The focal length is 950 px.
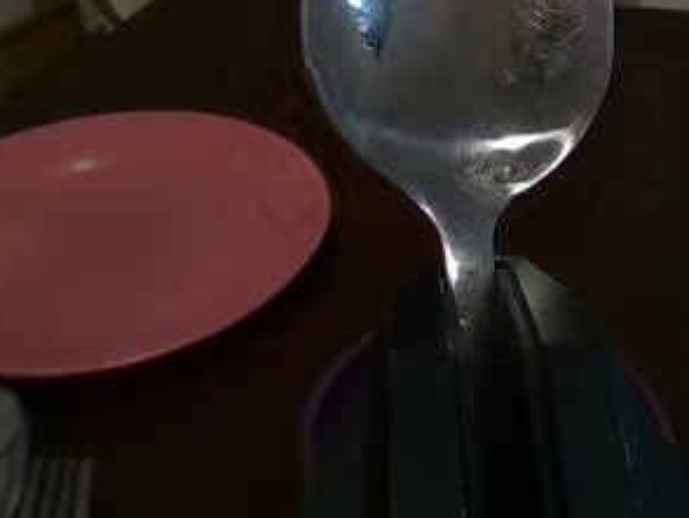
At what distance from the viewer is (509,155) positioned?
0.409 feet

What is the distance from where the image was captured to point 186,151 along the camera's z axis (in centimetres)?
49.0

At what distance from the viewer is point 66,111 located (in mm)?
565

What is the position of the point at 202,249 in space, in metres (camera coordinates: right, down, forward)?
(-0.062, -0.005, 0.419)

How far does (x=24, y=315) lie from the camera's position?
0.393m

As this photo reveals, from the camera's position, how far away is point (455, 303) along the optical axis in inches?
4.09

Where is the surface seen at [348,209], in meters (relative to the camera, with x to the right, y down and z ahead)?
(0.002, -0.024, 0.442)

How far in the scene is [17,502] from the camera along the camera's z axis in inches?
11.95

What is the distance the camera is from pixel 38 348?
0.368 m

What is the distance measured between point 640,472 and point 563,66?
6.5 cm

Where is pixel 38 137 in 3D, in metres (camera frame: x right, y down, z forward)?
(-0.162, -0.065, 0.499)

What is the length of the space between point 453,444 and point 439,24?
2.63 inches

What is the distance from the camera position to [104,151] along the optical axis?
49.4cm

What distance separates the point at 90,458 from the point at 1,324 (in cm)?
9.1

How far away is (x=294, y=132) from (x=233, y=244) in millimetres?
118

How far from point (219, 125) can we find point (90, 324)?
0.155 metres

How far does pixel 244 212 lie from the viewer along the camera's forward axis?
43.6 cm
